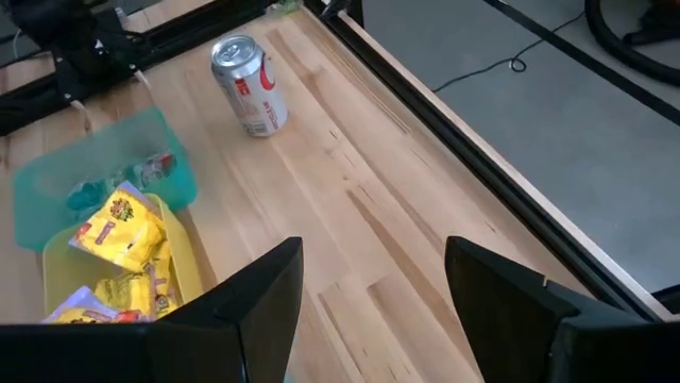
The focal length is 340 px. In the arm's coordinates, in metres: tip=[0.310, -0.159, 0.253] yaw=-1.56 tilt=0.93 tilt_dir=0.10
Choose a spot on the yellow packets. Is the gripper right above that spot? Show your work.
Yellow packets: pixel (120, 226)
Going straight down, the gripper lands at: (391, 355)
Error right in the image ≈ -0.270 m
Error up in the image ≈ 0.115 m
Image right, in the arm's axes = (cos(yaw), sin(yaw)) = (cos(-1.56), sin(-1.56)) = (0.011, -1.000)
Image up, in the arm's axes = (-sin(yaw), cos(yaw)) = (1.000, 0.011)
Move = error right * image right + error up * image up = -0.270 * (0.011, -1.000) + 0.115 * (1.000, 0.011) = (0.112, 0.271) m
Target = tip + move = (0.310, -0.159) + (0.112, 0.271) = (0.422, 0.112) m
Distance to move = sqrt(0.112^2 + 0.271^2) = 0.293 m
Lined up (within 0.02 m)? 0.293 >= 0.02, so no
